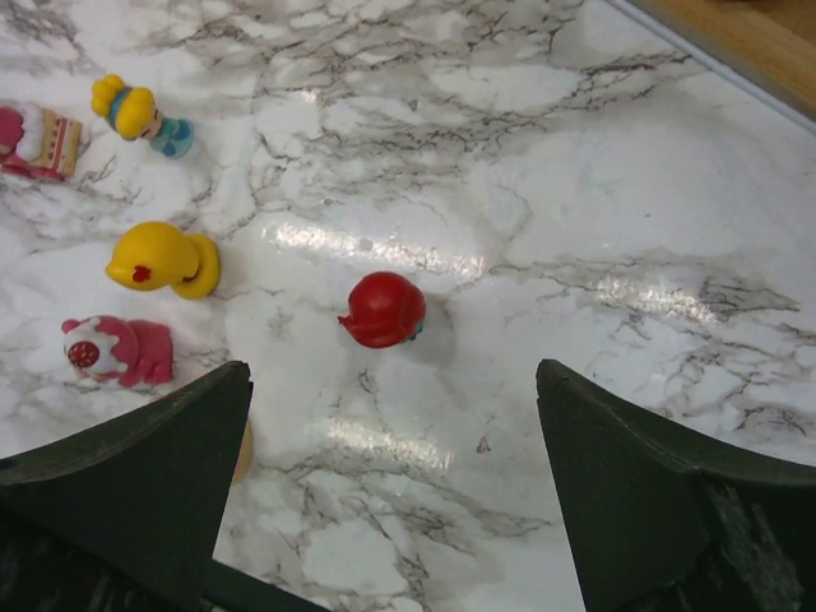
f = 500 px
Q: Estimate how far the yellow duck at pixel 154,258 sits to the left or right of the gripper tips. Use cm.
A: Roughly 12.1 centimetres left for the yellow duck at pixel 154,258.
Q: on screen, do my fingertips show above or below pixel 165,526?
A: The fingertips appear above pixel 165,526 in the 2D image.
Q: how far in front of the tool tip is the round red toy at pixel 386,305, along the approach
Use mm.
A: Around 60 millimetres to go.
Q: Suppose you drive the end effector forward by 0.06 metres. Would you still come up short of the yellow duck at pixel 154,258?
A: yes
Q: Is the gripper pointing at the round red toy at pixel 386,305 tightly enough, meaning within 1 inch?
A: no
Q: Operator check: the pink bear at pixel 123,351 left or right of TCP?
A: From what I can see, left.
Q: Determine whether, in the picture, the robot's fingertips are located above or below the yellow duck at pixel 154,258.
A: In the picture, the robot's fingertips are below the yellow duck at pixel 154,258.
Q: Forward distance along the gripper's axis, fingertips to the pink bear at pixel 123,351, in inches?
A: Roughly 2.8 inches.
